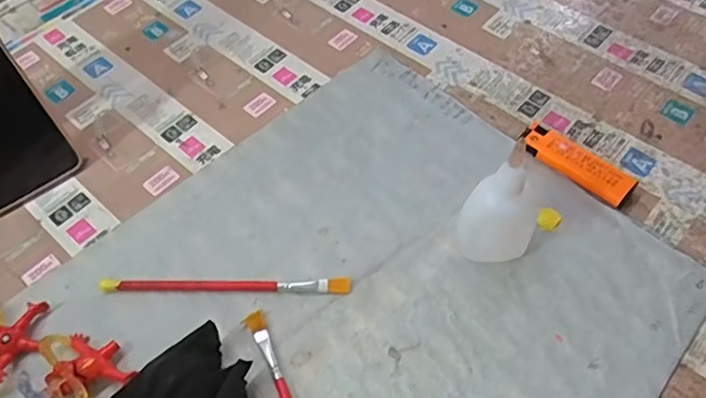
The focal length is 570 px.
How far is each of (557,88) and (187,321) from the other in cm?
32.0

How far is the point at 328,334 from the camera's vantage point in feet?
1.101

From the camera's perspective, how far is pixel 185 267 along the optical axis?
365 millimetres

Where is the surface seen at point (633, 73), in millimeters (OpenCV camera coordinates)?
(218, -98, 443)

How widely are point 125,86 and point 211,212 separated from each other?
150 mm

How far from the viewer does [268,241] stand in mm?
373

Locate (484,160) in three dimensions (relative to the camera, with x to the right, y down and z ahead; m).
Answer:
(0.094, -0.027, 0.404)

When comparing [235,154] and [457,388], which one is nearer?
[457,388]

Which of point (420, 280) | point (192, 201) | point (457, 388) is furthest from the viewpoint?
point (192, 201)

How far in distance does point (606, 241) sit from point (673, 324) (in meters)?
0.061

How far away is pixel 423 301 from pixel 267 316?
0.095 meters

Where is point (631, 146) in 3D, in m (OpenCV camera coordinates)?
(0.197, -0.037, 0.402)

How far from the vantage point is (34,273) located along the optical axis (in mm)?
368

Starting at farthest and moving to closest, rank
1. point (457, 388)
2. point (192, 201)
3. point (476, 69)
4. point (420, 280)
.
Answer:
point (476, 69)
point (192, 201)
point (420, 280)
point (457, 388)

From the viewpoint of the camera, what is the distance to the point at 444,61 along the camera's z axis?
461mm

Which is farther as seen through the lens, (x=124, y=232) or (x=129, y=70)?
(x=129, y=70)

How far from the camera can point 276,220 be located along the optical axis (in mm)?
381

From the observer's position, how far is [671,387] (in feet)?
1.027

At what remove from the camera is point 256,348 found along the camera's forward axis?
1.084ft

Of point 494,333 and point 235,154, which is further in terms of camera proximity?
point 235,154

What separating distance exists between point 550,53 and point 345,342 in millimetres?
288

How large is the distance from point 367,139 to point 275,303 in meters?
0.142

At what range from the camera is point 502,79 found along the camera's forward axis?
44.8cm
